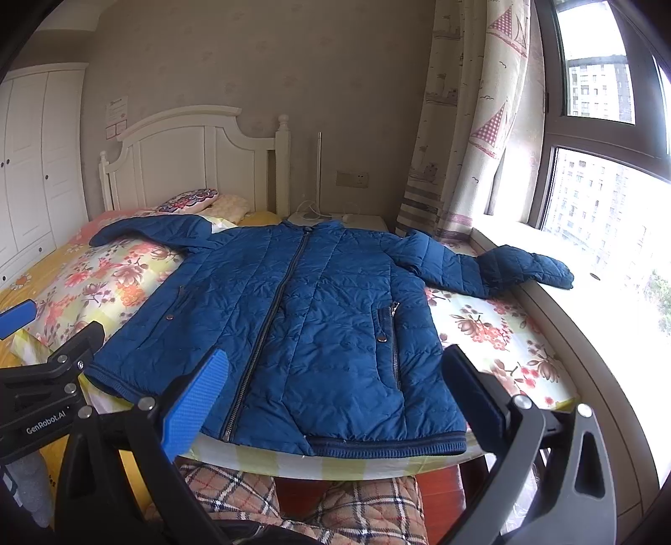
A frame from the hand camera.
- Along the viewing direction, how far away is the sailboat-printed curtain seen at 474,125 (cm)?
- 55.8 cm
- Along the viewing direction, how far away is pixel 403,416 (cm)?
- 24.2 cm
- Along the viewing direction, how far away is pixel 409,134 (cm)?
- 119.3 cm
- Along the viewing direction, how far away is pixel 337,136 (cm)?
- 122.5 cm
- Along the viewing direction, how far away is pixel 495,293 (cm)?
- 48.0 cm
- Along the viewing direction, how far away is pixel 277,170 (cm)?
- 128.5 cm
